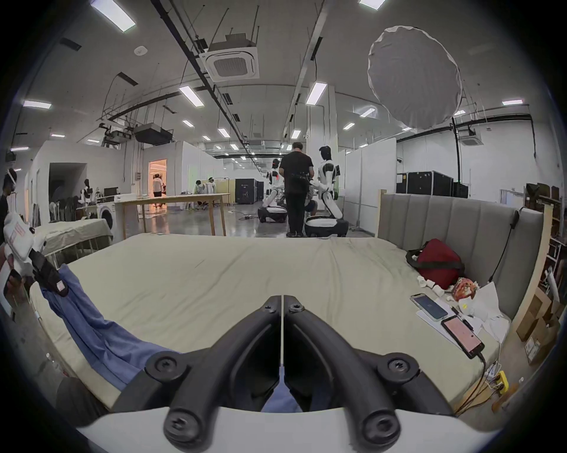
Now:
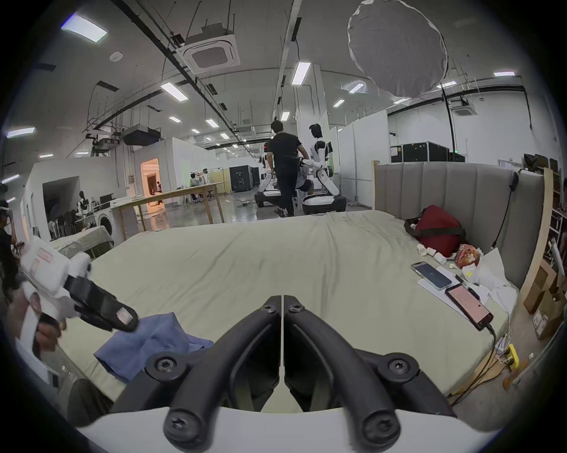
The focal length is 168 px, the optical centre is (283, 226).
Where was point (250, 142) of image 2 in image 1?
[258, 156]
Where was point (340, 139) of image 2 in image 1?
[347, 162]
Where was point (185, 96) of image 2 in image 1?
[201, 102]
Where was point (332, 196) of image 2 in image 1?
[335, 219]
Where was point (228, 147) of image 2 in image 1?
[236, 158]
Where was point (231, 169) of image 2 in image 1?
[237, 180]
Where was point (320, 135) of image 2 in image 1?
[329, 158]
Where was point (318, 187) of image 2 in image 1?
[321, 208]
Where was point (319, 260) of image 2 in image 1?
[325, 284]
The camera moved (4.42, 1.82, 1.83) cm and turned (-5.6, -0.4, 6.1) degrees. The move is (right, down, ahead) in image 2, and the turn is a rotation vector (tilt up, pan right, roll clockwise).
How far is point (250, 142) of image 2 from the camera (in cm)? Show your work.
Same point in image 1: (258, 156)
Lens distortion: too large to triangulate
Estimated depth ~ 713.3 cm
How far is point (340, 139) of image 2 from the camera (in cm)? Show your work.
Same point in image 1: (347, 162)
Lens distortion: too large to triangulate
Estimated depth ~ 346.8 cm
